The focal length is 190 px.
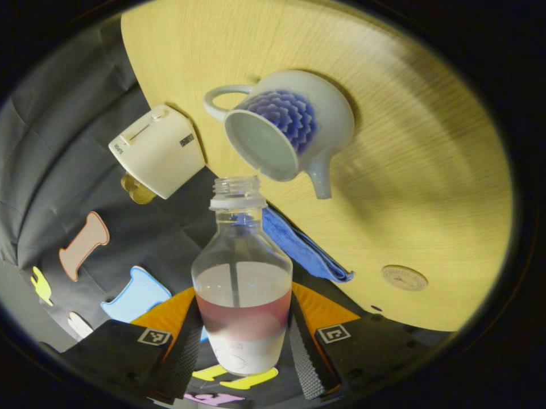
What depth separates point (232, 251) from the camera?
0.296ft

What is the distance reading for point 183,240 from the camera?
18.06 inches

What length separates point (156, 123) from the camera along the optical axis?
26.5 centimetres

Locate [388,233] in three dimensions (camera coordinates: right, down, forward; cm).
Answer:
(16.0, 4.3, 20.8)

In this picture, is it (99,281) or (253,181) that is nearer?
(253,181)

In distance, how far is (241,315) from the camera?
0.264ft

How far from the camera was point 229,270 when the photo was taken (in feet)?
0.278

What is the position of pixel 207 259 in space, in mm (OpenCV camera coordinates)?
(-35, 35, 91)

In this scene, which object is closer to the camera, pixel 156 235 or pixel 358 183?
pixel 358 183

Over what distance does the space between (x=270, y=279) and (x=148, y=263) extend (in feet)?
1.642

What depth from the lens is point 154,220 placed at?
1.459ft

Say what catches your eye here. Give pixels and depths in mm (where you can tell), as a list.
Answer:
- clear water bottle [242,284]
- white toaster [157,150]: 279 mm
- white teapot [287,128]
- blue cloth [301,244]
- wooden table [421,170]
- round cork coaster [404,278]

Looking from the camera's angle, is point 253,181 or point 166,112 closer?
point 253,181

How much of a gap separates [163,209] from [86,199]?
0.339m

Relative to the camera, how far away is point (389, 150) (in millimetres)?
125

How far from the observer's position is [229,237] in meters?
0.096

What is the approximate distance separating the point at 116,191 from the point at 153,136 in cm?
34.2

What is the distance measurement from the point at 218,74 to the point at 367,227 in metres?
0.300
